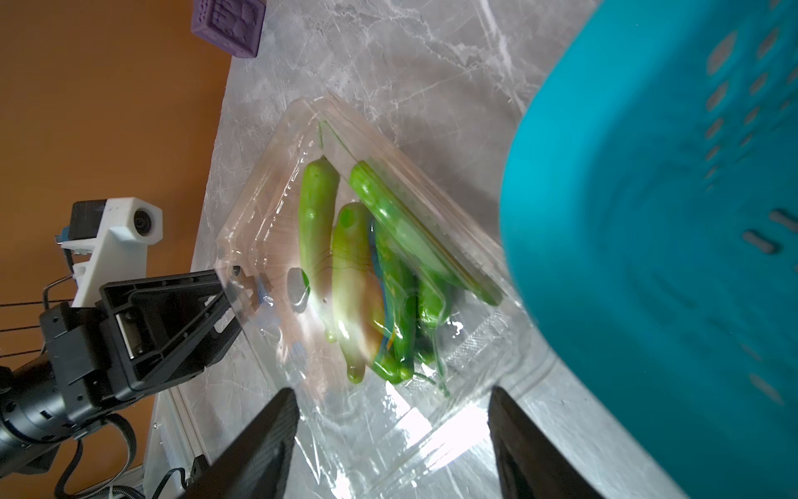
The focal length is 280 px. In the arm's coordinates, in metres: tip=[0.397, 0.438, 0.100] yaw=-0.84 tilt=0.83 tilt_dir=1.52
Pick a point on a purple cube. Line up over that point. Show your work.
Purple cube: at (225, 21)
Going straight down, the gripper lands at: (481, 350)
Gap right in the picture ≈ -0.263 m
Gap up in the picture ≈ 0.295 m
Picture right, in the arm's axes = (cos(yaw), sin(yaw)) = (cos(-0.84), sin(-0.84)) = (0.667, -0.745)
Picture up, in the arm's axes = (-sin(yaw), cos(yaw)) = (0.745, 0.667)
Move = gap right * picture right + gap up * picture up = -0.263 * (0.667, -0.745) + 0.295 * (0.745, 0.667) = (0.044, 0.393) m
New position = tip + move = (0.397, 0.438) + (0.044, 0.393) = (0.441, 0.831) m
Length of the move = sqrt(0.044^2 + 0.393^2) = 0.395 m
Lined up before the move (within 0.02 m)? 0.395 >= 0.02, so no
